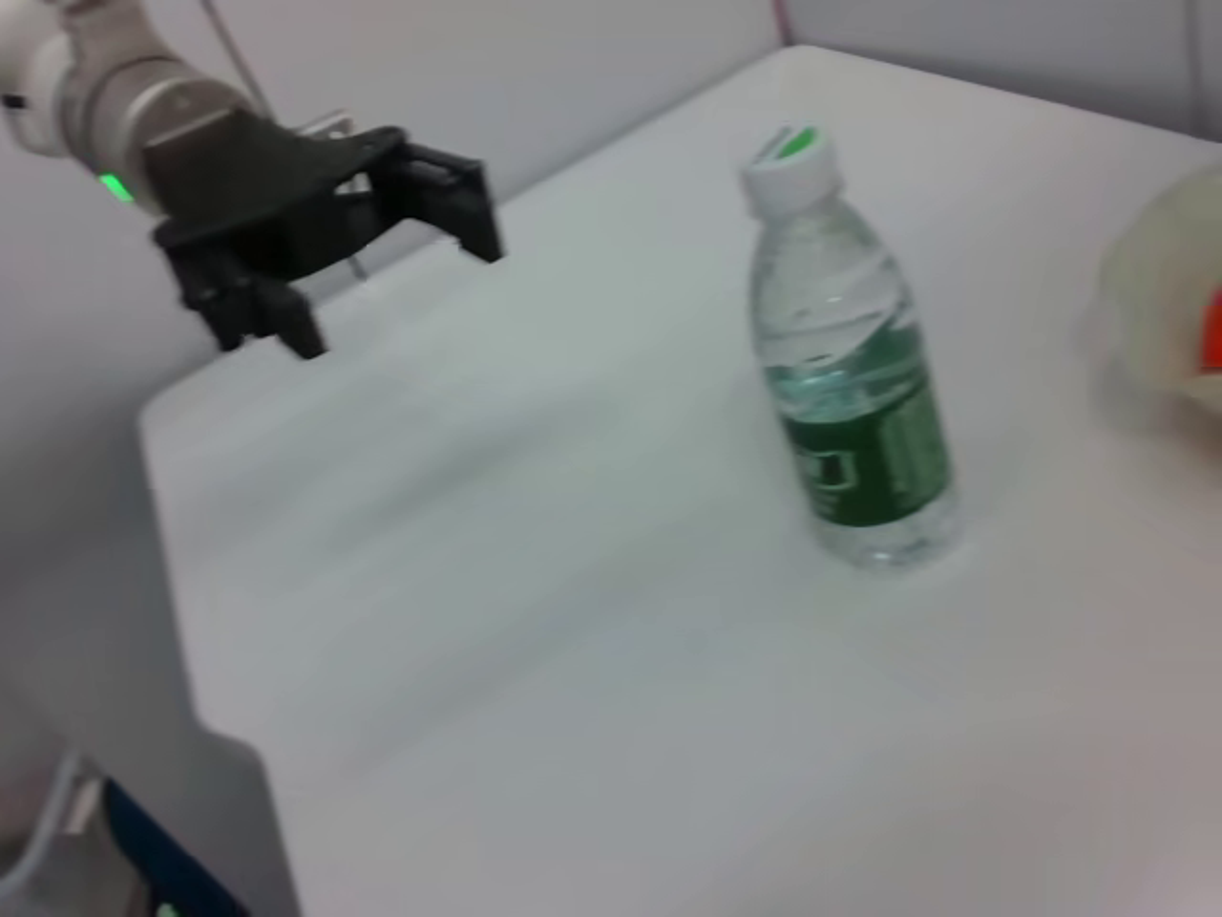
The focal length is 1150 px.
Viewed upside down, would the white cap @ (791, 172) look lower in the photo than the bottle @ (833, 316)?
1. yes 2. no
1. yes
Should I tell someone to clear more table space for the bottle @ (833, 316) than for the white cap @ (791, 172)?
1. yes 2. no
1. yes
